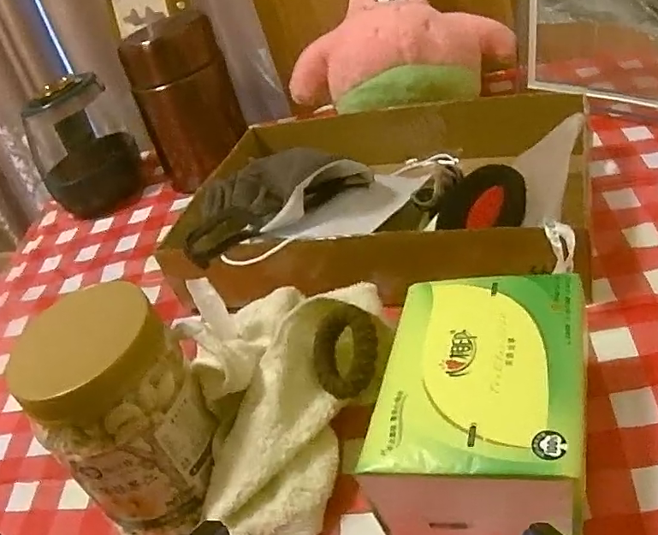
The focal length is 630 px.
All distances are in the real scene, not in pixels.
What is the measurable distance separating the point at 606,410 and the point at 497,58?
1.462 ft

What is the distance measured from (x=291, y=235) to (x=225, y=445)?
18.8cm

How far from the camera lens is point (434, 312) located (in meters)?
0.330

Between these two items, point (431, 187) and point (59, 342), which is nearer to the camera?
point (59, 342)

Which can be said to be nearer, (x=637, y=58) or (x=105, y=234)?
(x=637, y=58)

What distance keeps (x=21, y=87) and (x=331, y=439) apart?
5.804 ft

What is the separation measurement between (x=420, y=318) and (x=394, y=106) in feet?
1.081

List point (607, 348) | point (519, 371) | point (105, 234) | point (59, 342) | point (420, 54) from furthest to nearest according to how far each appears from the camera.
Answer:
point (105, 234), point (420, 54), point (607, 348), point (59, 342), point (519, 371)

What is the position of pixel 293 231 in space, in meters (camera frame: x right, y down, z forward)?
(-0.028, -0.028, 0.492)

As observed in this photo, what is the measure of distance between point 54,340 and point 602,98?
1.830 ft

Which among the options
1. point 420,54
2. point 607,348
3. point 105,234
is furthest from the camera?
point 105,234

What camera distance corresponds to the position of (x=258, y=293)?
20.03 inches

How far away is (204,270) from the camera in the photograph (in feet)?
1.675

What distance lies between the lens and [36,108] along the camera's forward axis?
699 millimetres

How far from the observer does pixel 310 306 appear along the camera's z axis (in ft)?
1.280

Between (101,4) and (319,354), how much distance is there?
1.577 m

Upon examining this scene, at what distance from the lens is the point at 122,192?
768 mm

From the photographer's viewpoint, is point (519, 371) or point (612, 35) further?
point (612, 35)

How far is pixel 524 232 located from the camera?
0.392 m

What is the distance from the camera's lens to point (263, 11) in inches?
29.75

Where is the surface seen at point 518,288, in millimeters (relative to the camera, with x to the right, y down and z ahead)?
(99, 10, 324)

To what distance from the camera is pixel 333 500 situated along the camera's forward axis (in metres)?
0.350

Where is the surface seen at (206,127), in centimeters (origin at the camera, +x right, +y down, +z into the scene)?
(-13.7, -16.0, 69.9)
